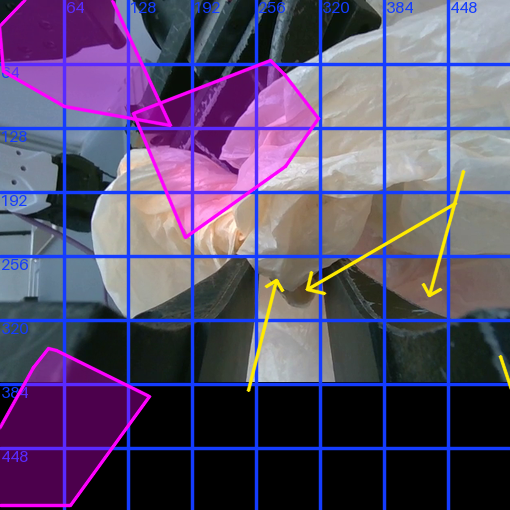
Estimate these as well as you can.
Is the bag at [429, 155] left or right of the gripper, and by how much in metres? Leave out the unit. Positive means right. 0.038
